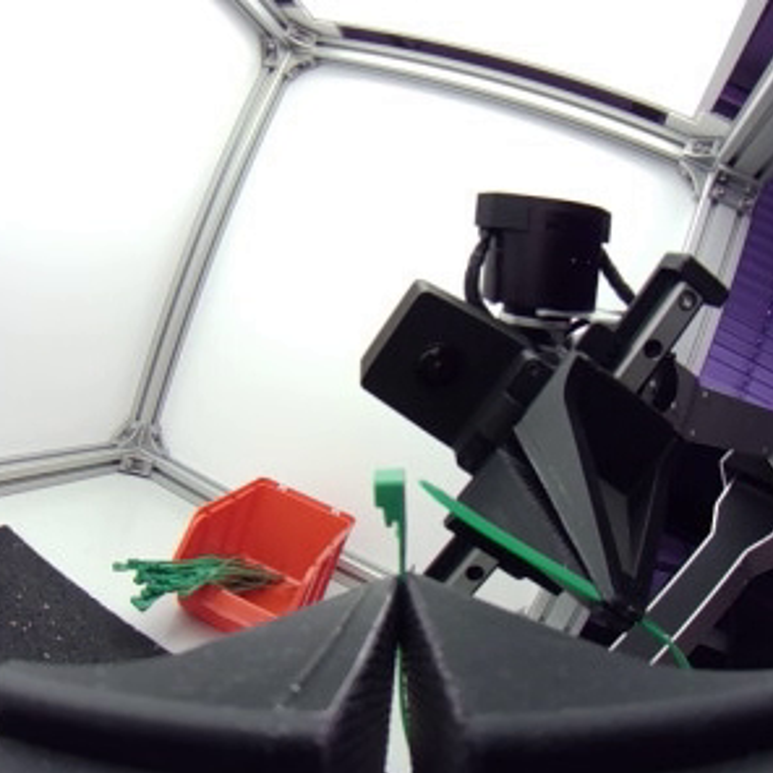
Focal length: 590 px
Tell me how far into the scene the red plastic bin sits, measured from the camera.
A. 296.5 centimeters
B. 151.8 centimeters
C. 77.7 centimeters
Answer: C. 77.7 centimeters
